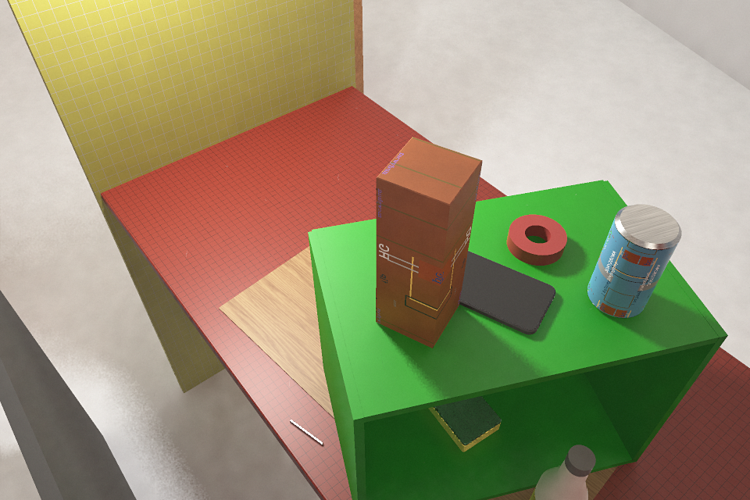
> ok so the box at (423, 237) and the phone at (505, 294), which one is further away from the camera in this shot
Probably the phone.
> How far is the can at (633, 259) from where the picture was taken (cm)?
Somewhere near 62.7 centimeters.
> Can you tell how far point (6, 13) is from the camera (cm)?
I'd estimate 371.5 centimeters.
